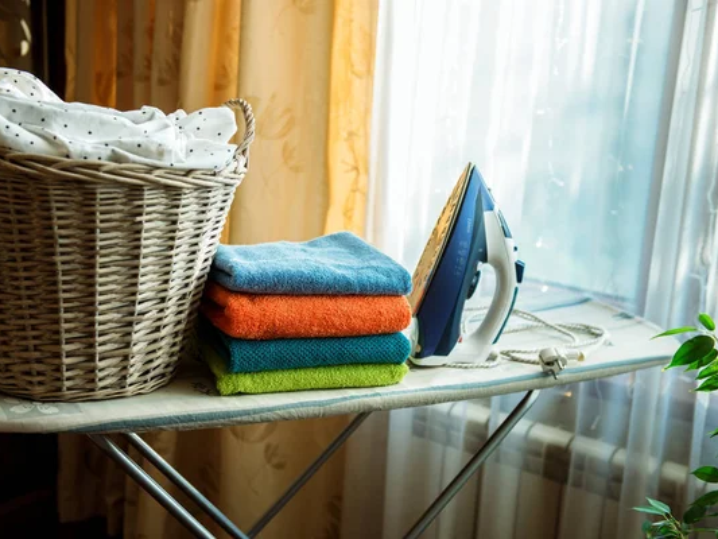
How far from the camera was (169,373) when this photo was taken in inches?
32.2

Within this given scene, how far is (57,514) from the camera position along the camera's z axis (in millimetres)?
1888

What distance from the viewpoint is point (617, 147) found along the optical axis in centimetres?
121

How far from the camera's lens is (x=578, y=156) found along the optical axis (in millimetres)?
1237

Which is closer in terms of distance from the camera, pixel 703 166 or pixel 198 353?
pixel 198 353

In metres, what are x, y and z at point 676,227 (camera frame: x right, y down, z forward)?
(0.46, -0.06, 1.14)

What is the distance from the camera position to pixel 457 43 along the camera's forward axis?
1300mm

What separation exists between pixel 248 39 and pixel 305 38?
0.32ft

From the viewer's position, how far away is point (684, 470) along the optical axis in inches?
45.5

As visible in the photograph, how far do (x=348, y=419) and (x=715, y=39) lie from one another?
0.89m

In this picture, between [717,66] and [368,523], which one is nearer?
[717,66]

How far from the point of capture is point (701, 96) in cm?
109

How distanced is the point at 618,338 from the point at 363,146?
55cm

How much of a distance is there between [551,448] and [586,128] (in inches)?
20.0

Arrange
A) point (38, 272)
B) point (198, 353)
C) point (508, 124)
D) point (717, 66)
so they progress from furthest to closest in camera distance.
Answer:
point (508, 124)
point (717, 66)
point (198, 353)
point (38, 272)

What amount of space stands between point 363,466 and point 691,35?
901 millimetres

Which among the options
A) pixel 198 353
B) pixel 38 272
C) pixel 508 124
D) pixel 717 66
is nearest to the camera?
pixel 38 272

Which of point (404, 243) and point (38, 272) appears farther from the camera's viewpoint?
point (404, 243)

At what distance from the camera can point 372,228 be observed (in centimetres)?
141

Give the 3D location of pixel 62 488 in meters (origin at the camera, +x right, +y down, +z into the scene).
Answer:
(-0.69, 0.51, 1.82)

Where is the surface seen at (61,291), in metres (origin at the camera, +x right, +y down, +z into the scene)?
(-0.27, 0.02, 0.70)

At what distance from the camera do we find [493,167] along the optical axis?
1.30m

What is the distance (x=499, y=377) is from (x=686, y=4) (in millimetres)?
620
